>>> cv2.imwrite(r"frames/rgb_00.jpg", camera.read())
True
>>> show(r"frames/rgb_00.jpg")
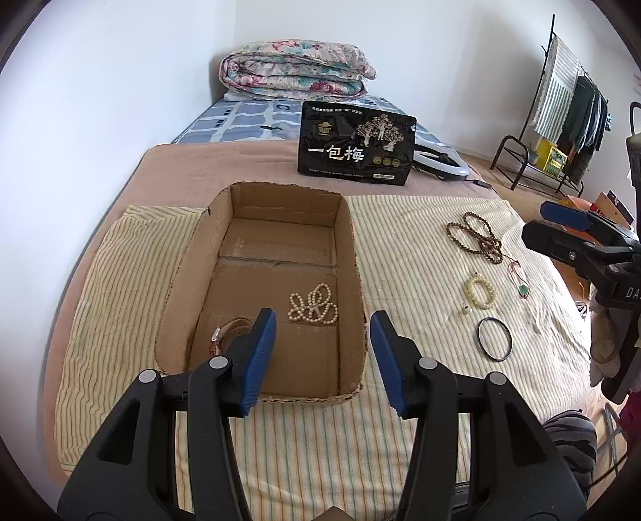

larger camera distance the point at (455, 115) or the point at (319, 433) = The point at (455, 115).
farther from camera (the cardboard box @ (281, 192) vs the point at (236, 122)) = The point at (236, 122).
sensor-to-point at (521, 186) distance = 161.5 cm.
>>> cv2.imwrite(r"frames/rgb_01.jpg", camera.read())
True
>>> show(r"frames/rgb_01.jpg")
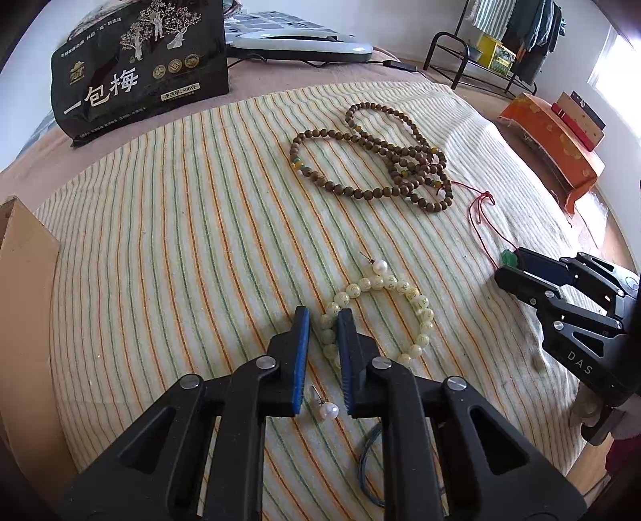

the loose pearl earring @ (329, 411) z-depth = 9.7 cm.
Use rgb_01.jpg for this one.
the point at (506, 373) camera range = 11.3 cm.
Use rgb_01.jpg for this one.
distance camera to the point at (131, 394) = 8.4 cm.
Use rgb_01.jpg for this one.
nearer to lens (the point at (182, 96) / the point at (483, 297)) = The point at (483, 297).
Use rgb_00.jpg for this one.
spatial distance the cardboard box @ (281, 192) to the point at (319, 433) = 29.3 cm.
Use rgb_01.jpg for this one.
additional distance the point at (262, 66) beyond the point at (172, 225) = 13.9 cm.
